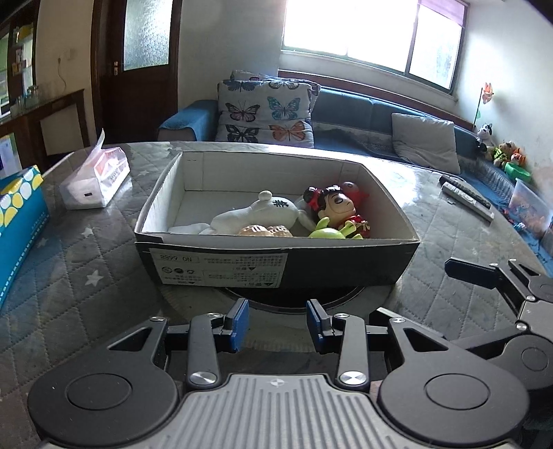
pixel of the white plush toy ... <255, 214>
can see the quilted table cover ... Yes.
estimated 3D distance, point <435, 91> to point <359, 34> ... 102.6 cm.
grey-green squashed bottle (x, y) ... Not in this picture.
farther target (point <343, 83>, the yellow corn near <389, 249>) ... Not in the image.
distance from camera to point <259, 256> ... 21.2 cm.
